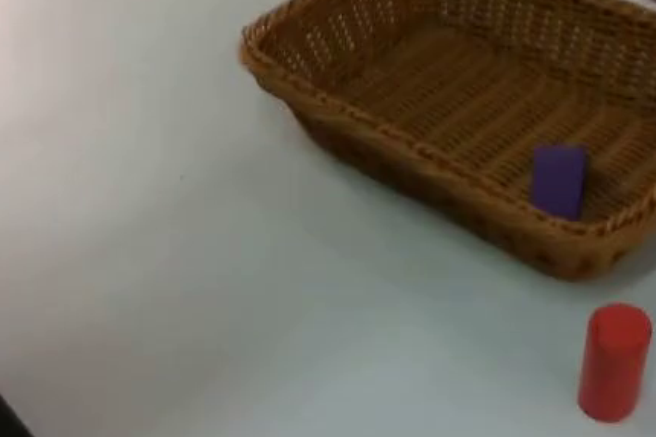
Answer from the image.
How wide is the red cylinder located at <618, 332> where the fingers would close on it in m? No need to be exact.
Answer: Approx. 0.03 metres.
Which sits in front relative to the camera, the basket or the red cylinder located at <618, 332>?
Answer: The red cylinder.
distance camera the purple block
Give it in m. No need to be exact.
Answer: Approx. 0.53 metres.
